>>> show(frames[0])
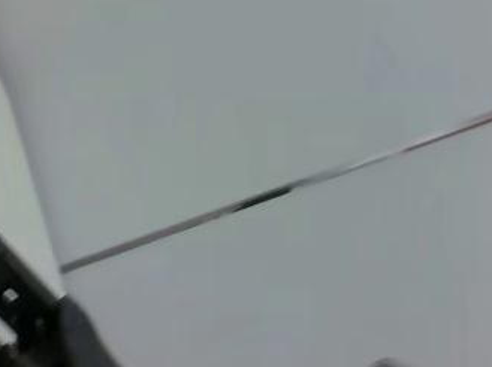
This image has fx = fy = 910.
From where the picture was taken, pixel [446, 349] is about 638 mm away.
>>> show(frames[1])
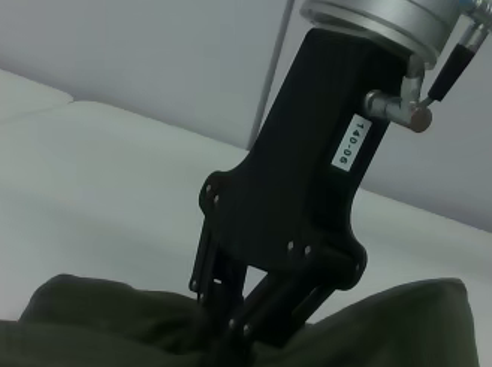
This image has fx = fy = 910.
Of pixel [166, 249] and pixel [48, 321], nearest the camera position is pixel [48, 321].
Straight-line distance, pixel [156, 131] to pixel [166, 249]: 254 mm.
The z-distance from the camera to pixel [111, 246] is 554 mm.
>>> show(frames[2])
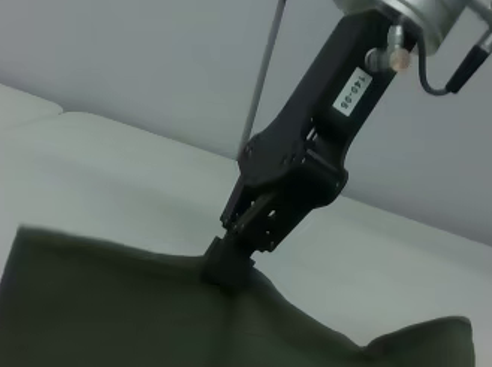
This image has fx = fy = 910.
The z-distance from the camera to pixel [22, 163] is 676 mm.
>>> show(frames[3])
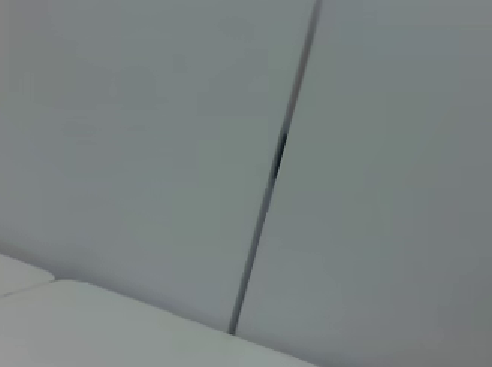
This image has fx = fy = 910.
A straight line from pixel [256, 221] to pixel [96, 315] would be 160 mm long.
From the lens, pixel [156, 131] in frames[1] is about 808 mm away.
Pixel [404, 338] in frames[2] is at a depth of 524 mm.
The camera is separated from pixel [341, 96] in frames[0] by 658 mm.
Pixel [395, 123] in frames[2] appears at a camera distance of 777 mm.
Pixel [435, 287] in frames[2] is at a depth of 659 mm.
